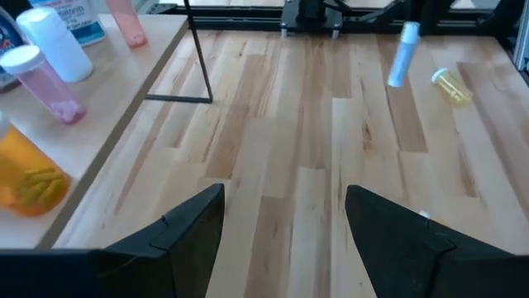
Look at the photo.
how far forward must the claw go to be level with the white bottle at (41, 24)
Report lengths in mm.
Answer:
It's 157 millimeters.
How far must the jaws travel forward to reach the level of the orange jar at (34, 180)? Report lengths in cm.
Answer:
5.3 centimeters.
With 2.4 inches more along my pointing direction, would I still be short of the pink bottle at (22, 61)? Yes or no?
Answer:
yes
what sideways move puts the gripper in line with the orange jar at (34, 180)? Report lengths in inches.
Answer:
Roughly 6.2 inches to the left.
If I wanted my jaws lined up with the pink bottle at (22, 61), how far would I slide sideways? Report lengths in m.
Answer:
It's 0.182 meters to the left.
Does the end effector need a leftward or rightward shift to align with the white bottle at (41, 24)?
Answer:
I'm going with left.
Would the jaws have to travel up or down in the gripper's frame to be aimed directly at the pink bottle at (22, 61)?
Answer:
For pointing at the pink bottle at (22, 61), the required vertical shift in the tool frame is up.
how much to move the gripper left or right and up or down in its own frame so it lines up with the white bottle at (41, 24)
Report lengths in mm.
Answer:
It's 206 millimeters to the left and 80 millimeters up in the gripper's frame.
